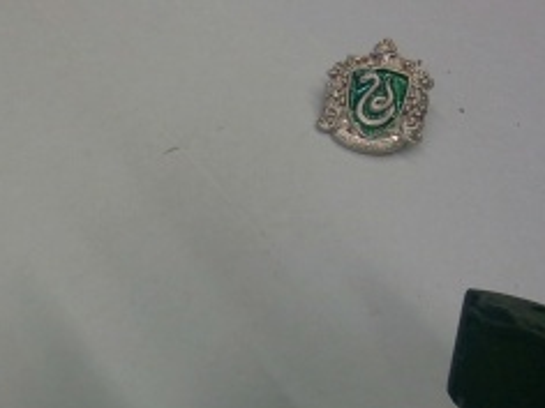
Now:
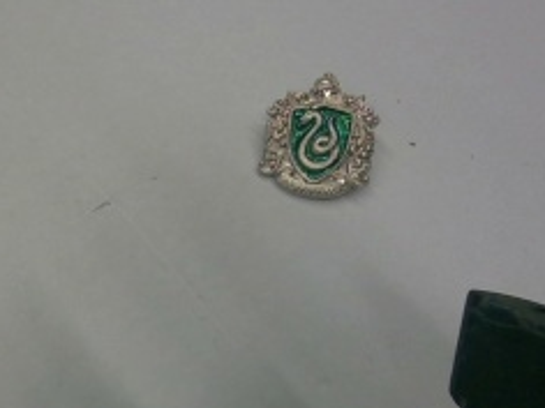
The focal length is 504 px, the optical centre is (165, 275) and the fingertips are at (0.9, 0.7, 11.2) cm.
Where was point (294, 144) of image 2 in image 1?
[352, 102]
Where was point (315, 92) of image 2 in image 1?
[374, 55]
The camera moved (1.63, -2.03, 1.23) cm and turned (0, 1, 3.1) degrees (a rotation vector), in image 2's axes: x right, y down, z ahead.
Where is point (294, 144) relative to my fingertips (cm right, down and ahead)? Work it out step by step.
Match in image 1: (352, 102)
Lens distortion: small
With the camera's turn undone = (352, 102) rotated by (0, -1, -3.1) degrees = (333, 93)
Disparity in y = 93 - 144 = -51 px
Pixels from centre = 93 - 275 = -182 px
Depth = (focal length * move down - pixels from centre * move ahead) / disparity = (504 * (-2.03) - (-182) * 1.23) / (-51) = (-1023.12 - (-223.86)) / (-51) = -799.26 / (-51) = 15.7 cm
Right of the camera = (x - centre x) * depth / focal length = (294 - 165) * 15.7 / 504 = 4.0 cm
Down from the camera = (y - centre y) * depth / focal length = (144 - 275) * 15.7 / 504 = -4.1 cm
From the fingertips = (right, down, depth) - fingertips = (4.0, -4.1, 15.7) - (0.9, 0.7, 11.2) = (3.1, -4.8, 4.5) cm
If I closed now, would that point be between the fingertips? no
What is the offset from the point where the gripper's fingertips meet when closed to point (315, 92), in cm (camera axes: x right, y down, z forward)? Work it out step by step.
Match in image 1: (374, 55)
Lens distortion: small
With the camera's turn undone = (374, 55) rotated by (0, -1, -3.1) degrees = (352, 46)
Disparity in y = 46 - 92 = -46 px
Pixels from centre = 46 - 275 = -229 px
Depth = (focal length * move down - pixels from centre * move ahead) / disparity = (504 * (-2.03) - (-229) * 1.23) / (-46) = (-1023.12 - (-281.67)) / (-46) = -741.45 / (-46) = 16.1 cm
Right of the camera = (x - centre x) * depth / focal length = (315 - 165) * 16.1 / 504 = 4.8 cm
Down from the camera = (y - centre y) * depth / focal length = (92 - 275) * 16.1 / 504 = -5.8 cm
From the fingertips = (right, down, depth) - fingertips = (4.8, -5.8, 16.1) - (0.9, 0.7, 11.2) = (3.9, -6.5, 4.9) cm
If I closed now, would that point be between the fingertips? no
